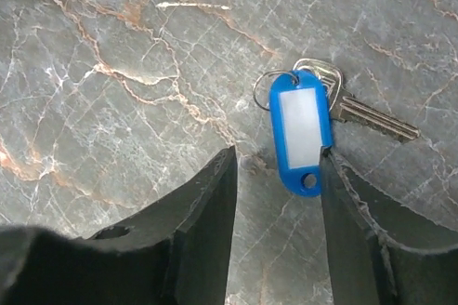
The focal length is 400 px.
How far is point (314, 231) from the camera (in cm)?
15.6
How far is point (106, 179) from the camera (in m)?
0.175
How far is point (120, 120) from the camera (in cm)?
17.5
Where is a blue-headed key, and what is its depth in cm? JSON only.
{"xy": [299, 99], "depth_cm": 15.4}
